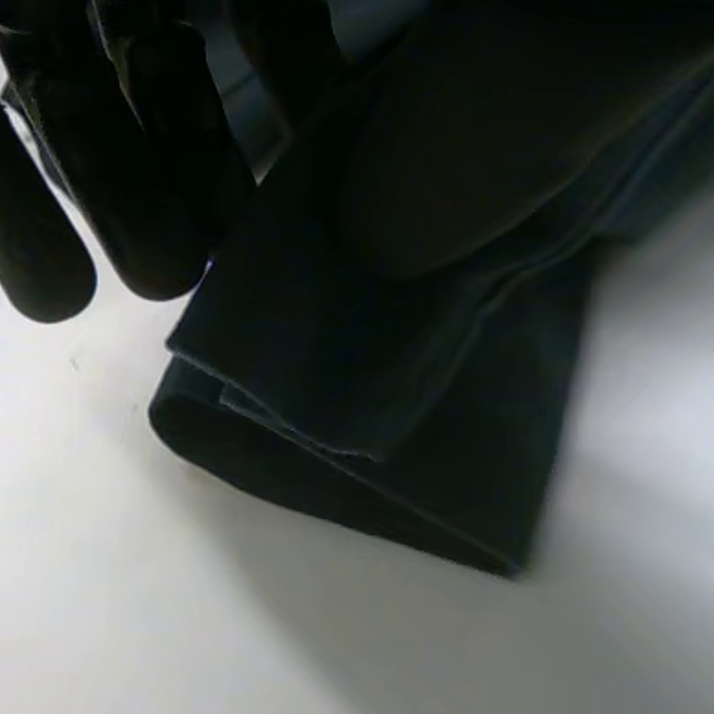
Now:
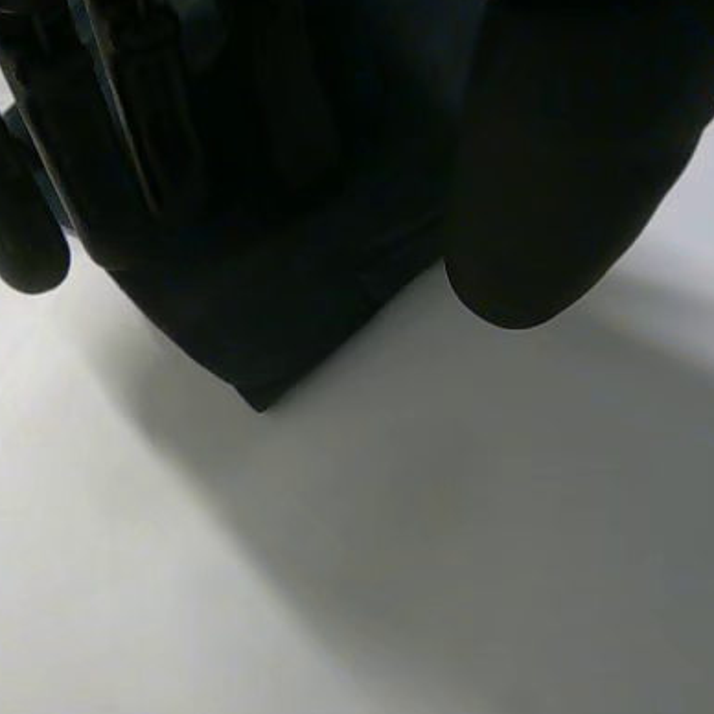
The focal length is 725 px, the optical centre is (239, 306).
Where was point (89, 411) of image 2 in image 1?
[62, 609]
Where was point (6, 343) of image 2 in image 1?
out of view
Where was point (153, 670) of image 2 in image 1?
out of view
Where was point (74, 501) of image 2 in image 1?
[56, 702]
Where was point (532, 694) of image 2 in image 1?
out of view
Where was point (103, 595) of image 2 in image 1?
out of view
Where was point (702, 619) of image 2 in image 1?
out of view
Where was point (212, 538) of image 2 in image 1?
out of view
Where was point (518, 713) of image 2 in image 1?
out of view
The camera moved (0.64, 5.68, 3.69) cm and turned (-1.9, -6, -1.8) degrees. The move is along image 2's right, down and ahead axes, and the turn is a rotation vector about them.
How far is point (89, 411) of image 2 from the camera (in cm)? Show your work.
Same point in image 1: (62, 609)
Lens distortion: small
Corrected for the turn = (62, 609) rotated by (1.9, 6, 1.8) degrees = (134, 571)
Disparity in y = 571 − 411 = 160 px
Pixels from centre = 571 − 306 = 265 px
Depth = (focal length × move down − pixels from centre × move ahead) / disparity = (725 × 5.68 − 265 × 3.69) / 160 = (4118 − 977.85) / 160 = 3140.15 / 160 = 19.6 cm
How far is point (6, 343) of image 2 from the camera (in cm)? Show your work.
Same point in image 1: out of view, so can't triangulate
Depth ≈ 24.1 cm
